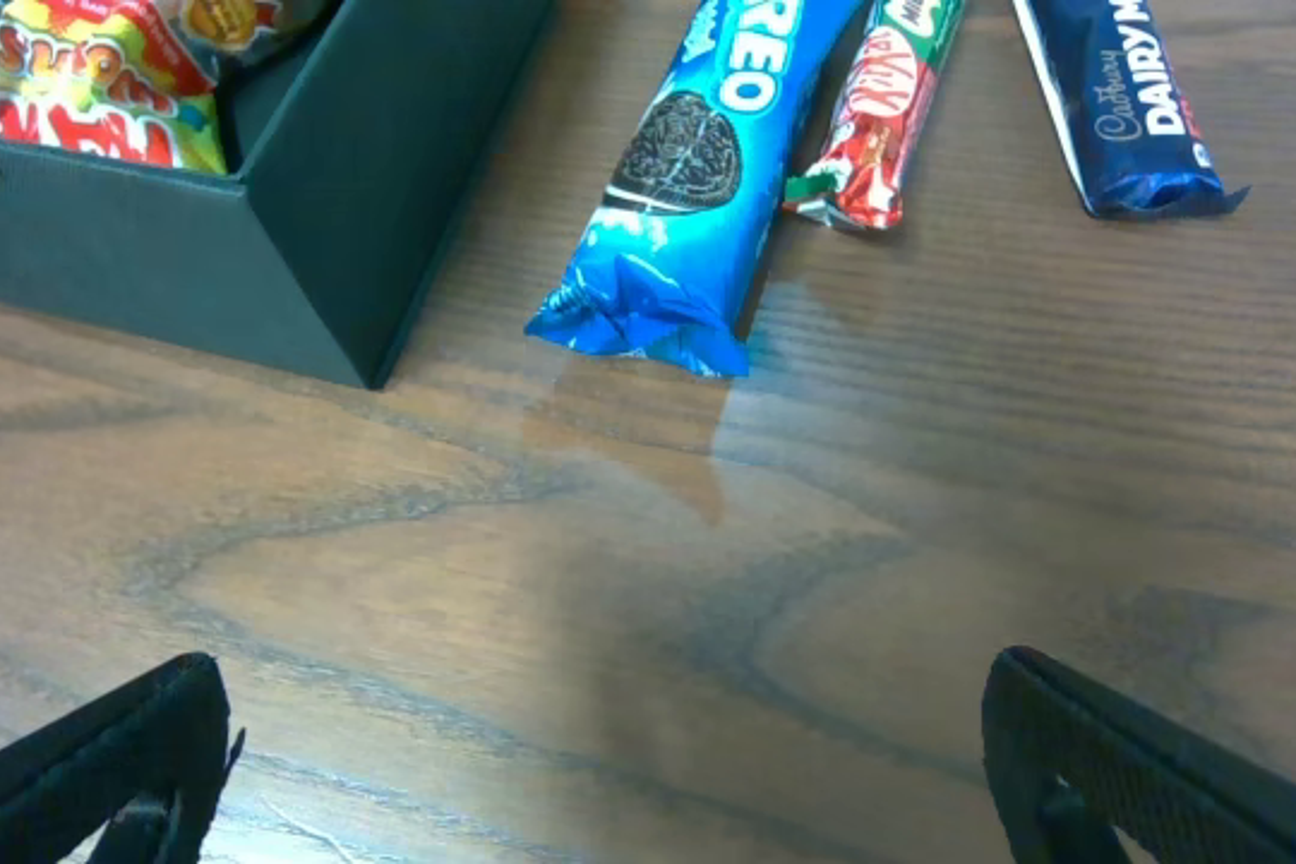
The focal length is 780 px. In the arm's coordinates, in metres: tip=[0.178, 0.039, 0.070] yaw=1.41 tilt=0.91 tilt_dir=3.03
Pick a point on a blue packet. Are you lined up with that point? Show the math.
Blue packet: pixel (1136, 152)
Where the gripper would land if it went straight down: (615, 764)
Gap right in the picture ≈ 0.145 m
Gap up in the picture ≈ 0.152 m
Picture right, in the arm's axes = (cos(yaw), sin(yaw)) = (cos(1.41), sin(1.41)) = (0.160, 0.987)
Picture up, in the arm's axes = (-sin(yaw), cos(yaw)) = (-0.987, 0.160)
Move = gap right · picture right + gap up · picture up = 0.145 · (0.160, 0.987) + 0.152 · (-0.987, 0.160) = (-0.127, 0.167) m
New position = tip + move = (0.178, 0.039) + (-0.127, 0.167) = (0.051, 0.206) m
Length of the move = √((-0.127)² + 0.167²) = 0.210 m
Lined up (within 0.02 m)? 0.210 ≥ 0.02, so no
